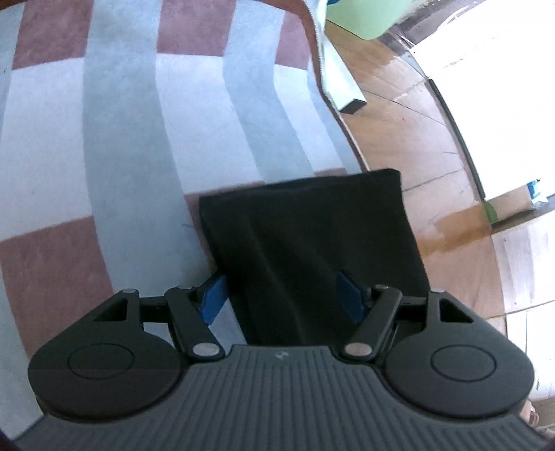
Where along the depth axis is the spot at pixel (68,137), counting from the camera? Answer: 117 mm.
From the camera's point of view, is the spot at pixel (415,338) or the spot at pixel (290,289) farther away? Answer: Farther: the spot at pixel (290,289)
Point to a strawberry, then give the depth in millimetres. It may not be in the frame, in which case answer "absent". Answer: absent
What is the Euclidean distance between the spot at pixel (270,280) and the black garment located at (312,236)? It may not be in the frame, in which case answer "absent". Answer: 57 mm
